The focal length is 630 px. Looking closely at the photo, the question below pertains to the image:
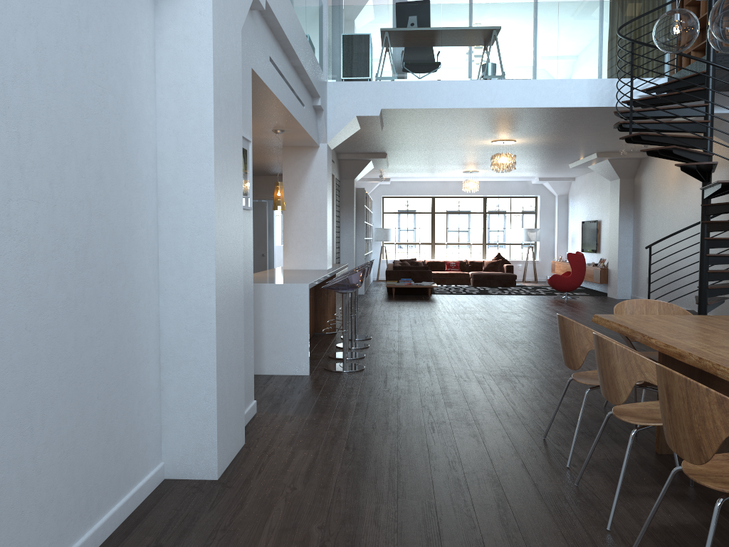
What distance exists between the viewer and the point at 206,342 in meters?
3.32

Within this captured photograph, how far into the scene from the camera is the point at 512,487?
327cm

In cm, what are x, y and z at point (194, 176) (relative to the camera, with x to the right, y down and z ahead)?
(-88, -50, 327)

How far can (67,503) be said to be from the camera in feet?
7.89

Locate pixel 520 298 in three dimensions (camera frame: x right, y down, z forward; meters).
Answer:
(3.33, 0.54, 13.46)

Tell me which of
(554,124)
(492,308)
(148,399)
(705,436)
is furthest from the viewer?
(492,308)

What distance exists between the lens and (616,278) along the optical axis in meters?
13.4

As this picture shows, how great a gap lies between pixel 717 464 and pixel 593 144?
9995mm

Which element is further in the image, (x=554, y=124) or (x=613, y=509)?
(x=554, y=124)

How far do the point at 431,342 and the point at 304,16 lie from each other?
4014 millimetres

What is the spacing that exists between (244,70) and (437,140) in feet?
23.4

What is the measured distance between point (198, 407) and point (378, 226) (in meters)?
16.0

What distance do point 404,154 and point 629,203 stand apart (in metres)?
4.88

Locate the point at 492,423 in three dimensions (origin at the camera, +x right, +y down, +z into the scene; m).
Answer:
(0.89, 1.04, 4.40)

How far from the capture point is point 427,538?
107 inches

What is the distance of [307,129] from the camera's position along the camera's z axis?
7.26 metres

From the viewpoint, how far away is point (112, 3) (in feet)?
9.07

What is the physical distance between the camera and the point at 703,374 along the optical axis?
12.3ft

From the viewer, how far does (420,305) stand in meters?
12.1

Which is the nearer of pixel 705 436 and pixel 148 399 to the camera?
pixel 705 436

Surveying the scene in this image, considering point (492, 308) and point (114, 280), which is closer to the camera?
point (114, 280)

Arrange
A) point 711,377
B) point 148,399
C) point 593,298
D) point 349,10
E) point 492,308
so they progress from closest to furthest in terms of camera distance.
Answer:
point 148,399 → point 711,377 → point 349,10 → point 492,308 → point 593,298

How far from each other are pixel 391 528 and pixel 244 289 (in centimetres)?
207
